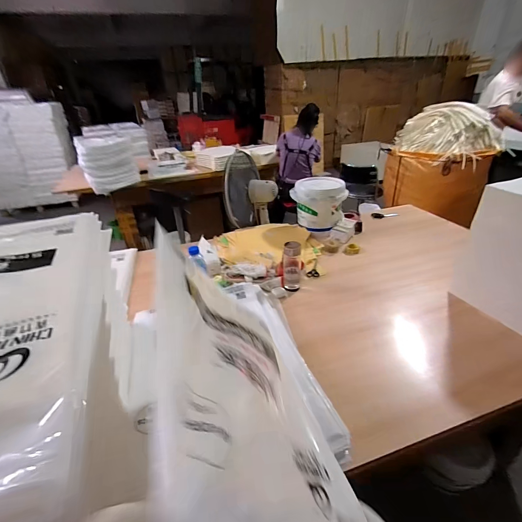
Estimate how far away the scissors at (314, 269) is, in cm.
126.6
